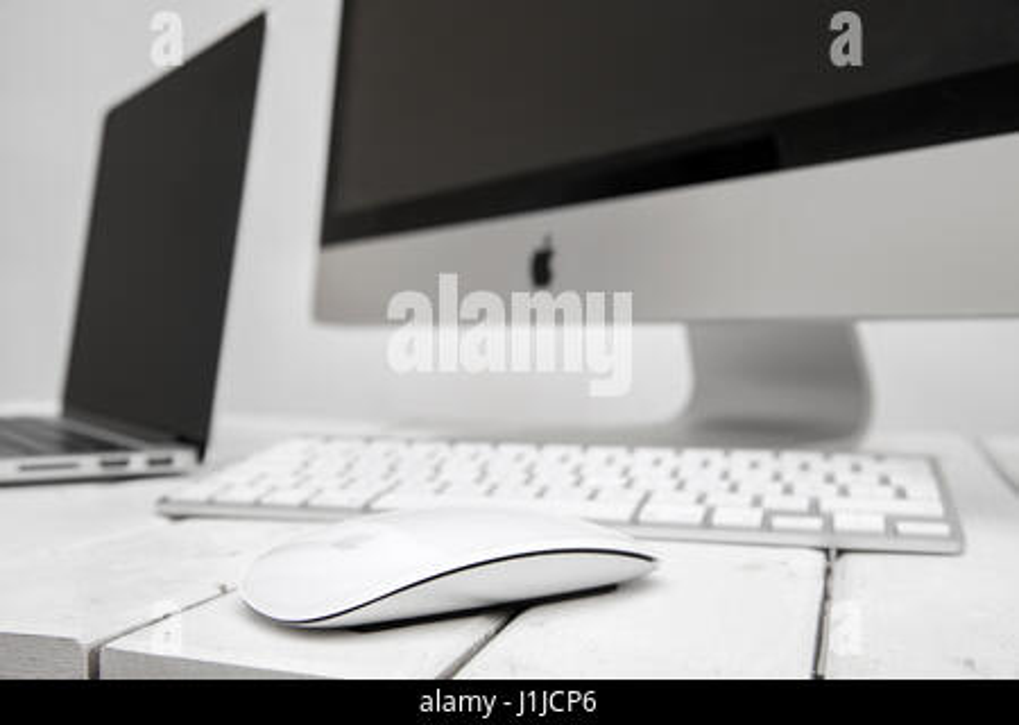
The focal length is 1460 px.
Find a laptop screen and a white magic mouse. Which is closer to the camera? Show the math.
Laptop screen: at (164, 245), depth ≈ 73.5 cm
White magic mouse: at (435, 567), depth ≈ 38.2 cm
Depths: 38.2 < 73.5
Closer to the camera: white magic mouse
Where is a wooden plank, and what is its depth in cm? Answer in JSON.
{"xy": [290, 649], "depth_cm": 37.5}
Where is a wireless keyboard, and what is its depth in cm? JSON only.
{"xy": [601, 492], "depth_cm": 49.9}
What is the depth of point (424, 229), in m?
0.748
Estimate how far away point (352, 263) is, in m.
0.789
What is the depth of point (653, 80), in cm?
64.3
